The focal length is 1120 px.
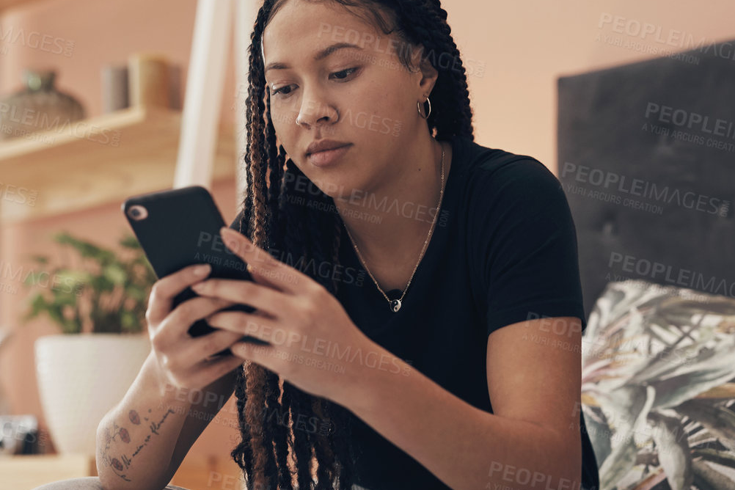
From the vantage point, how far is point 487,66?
1991 mm

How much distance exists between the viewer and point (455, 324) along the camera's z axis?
115 cm

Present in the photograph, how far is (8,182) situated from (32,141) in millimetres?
319

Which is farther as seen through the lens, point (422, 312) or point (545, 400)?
point (422, 312)

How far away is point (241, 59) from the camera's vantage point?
7.19 ft

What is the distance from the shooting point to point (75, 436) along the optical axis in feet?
6.51

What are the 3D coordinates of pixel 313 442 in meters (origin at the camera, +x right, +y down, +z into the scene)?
(-0.06, 0.21, 1.19)

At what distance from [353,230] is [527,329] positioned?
31 cm

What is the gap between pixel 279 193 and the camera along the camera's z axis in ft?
4.26

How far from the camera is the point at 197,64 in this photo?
1.99 metres

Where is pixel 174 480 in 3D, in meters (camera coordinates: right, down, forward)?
(-0.35, 0.43, 2.00)

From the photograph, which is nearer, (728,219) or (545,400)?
(545,400)

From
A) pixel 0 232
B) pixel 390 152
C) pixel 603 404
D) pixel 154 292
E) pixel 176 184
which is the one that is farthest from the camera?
pixel 0 232

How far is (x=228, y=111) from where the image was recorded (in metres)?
2.26

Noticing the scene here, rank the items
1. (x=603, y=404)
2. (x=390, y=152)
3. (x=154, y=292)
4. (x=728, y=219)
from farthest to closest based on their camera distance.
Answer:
(x=728, y=219)
(x=603, y=404)
(x=390, y=152)
(x=154, y=292)

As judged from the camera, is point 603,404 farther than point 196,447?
No

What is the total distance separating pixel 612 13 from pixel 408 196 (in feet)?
2.65

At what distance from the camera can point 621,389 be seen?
1.41 meters

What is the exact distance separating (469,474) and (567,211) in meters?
0.31

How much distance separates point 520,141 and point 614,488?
2.60ft

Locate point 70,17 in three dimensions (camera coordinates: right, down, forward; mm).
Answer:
(-700, -535, 2605)

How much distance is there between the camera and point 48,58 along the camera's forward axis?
2656mm

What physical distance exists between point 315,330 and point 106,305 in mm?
1278
